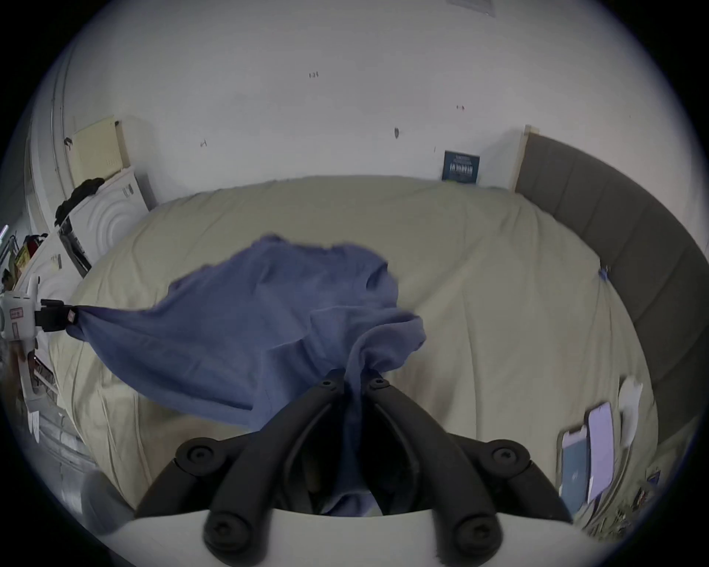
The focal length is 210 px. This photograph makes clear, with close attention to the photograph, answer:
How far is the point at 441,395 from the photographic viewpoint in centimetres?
20.5

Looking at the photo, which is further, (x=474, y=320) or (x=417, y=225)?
(x=417, y=225)

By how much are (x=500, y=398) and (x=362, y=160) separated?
37.38 inches

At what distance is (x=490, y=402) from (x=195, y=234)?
2.519 ft

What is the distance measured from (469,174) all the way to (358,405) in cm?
105.9

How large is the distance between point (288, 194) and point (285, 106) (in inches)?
18.44

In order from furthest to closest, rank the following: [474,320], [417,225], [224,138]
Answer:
[224,138] > [417,225] > [474,320]

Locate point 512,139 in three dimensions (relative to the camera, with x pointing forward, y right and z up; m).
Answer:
(0.632, 0.732, 0.668)

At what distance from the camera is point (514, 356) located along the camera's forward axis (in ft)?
0.731

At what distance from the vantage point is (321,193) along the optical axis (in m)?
0.637

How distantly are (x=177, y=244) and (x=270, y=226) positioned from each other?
0.318 m

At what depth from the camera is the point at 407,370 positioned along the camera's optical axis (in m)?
0.230

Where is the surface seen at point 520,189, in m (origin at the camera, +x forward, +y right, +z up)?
(0.664, 0.723, 0.409)

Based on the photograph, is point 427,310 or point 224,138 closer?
point 427,310

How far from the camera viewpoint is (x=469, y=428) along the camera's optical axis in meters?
0.172

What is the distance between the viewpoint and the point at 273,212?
551mm

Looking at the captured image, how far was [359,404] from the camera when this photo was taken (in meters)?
0.087

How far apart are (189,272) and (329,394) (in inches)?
18.21

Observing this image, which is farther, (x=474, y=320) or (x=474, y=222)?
(x=474, y=222)

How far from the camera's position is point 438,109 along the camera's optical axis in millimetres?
627

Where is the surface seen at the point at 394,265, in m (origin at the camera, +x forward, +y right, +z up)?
(0.358, 0.069, 0.032)

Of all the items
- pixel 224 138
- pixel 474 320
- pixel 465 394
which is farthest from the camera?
pixel 224 138

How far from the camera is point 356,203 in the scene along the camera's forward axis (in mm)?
559
